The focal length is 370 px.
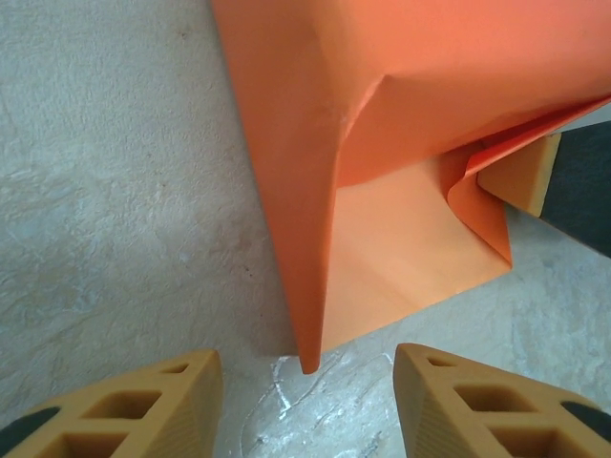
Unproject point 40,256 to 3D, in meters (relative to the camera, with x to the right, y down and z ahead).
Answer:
(-0.073, 0.008, 0.103)

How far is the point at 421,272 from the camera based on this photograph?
161 mm

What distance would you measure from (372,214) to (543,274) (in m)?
0.115

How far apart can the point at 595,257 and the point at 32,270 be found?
28.1cm

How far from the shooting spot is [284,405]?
124 millimetres

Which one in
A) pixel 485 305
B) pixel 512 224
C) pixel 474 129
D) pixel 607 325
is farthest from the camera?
pixel 607 325

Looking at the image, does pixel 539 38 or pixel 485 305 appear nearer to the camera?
pixel 539 38

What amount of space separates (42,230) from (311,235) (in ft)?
0.249

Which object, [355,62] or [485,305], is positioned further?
[485,305]

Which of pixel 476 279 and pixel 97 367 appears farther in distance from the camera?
pixel 476 279

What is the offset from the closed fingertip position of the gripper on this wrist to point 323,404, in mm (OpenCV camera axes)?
(7, 28, 36)

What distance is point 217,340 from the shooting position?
119mm

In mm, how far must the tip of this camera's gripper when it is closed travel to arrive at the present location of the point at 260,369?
35

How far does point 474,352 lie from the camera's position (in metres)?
0.166

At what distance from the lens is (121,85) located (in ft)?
0.398

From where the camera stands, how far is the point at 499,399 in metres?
0.071

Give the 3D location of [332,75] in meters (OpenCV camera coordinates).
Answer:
(0.006, -0.031, 0.076)

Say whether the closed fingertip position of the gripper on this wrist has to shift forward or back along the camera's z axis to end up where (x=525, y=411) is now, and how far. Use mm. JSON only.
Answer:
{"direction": "back", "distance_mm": 31}

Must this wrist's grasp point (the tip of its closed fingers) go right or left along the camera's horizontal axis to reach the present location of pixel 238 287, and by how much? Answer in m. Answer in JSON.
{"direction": "left", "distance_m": 0.022}

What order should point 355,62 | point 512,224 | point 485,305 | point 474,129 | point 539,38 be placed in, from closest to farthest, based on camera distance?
point 355,62, point 539,38, point 474,129, point 485,305, point 512,224

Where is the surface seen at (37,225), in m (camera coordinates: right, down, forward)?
(-0.074, 0.000, 0.104)

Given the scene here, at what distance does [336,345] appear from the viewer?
0.448ft

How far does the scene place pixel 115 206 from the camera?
113 mm

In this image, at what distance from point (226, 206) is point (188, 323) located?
0.133ft

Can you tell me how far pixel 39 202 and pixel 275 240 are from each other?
69 millimetres

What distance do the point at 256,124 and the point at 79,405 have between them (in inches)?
3.36

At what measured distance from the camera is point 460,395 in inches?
2.78
